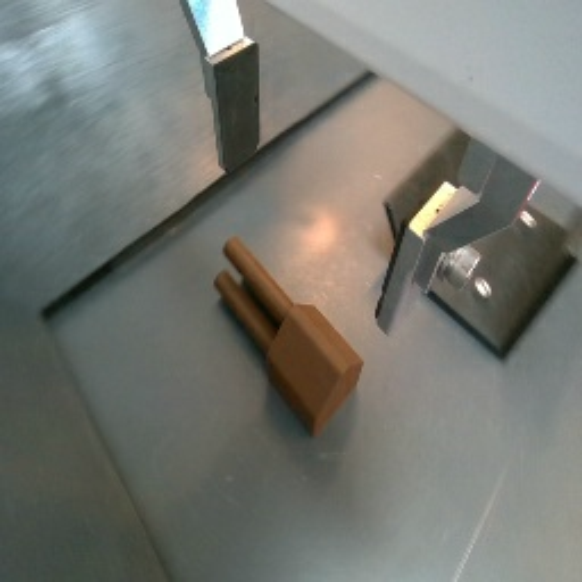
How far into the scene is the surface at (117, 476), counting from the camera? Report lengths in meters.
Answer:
Depth: 0.183 m.
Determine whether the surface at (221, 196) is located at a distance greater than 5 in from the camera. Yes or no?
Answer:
Yes
